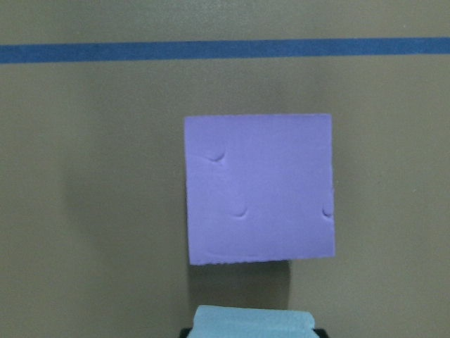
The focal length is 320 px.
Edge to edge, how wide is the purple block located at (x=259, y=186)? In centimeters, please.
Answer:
6.1cm
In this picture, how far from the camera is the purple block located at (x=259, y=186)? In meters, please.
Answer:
0.134m
